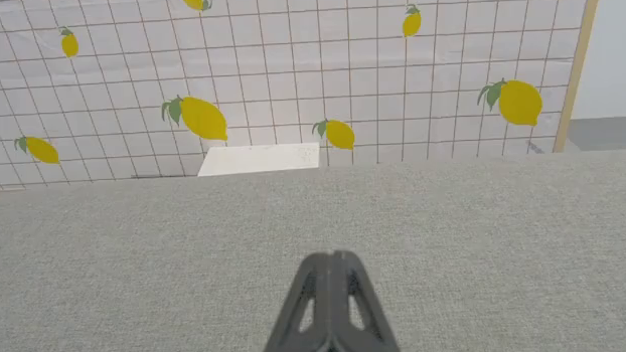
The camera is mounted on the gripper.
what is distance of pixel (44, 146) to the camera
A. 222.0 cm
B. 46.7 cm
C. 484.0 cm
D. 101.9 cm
D

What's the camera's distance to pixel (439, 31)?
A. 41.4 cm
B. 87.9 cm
B

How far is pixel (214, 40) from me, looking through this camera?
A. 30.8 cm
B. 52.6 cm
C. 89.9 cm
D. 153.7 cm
C

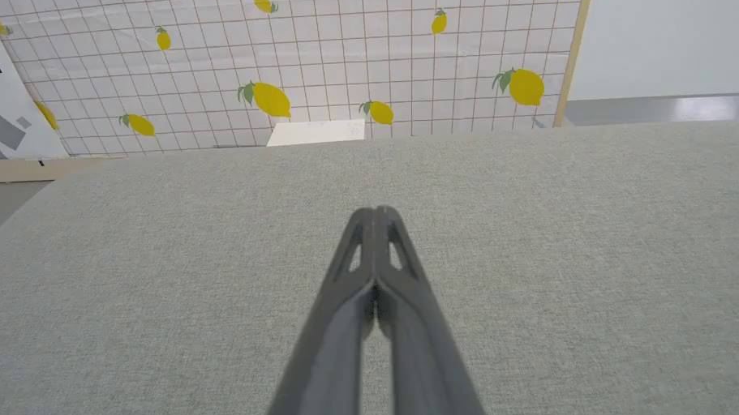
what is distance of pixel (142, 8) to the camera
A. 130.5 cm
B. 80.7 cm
B

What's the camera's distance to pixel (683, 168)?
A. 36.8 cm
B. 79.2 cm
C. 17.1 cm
A

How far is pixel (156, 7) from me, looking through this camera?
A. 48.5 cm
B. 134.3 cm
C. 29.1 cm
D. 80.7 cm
D

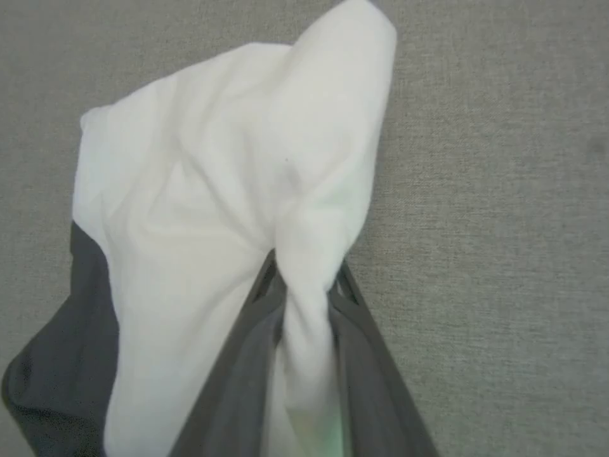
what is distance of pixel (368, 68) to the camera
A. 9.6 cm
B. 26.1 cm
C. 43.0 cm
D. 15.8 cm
A

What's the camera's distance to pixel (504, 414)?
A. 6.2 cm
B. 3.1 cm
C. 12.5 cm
C

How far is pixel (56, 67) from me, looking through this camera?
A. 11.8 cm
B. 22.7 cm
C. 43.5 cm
B

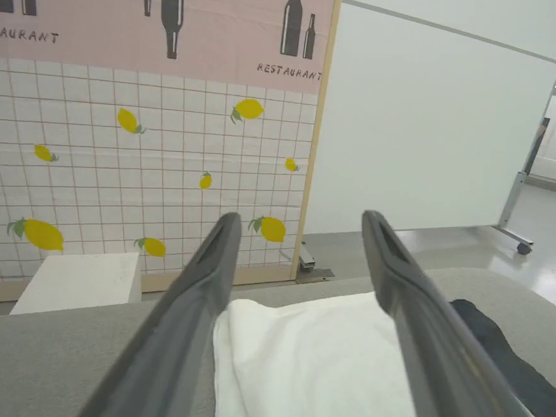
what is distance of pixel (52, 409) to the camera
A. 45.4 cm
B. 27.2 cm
B

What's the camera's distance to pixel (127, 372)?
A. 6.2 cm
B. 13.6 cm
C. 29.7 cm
A

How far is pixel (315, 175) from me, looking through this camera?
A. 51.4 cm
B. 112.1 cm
B

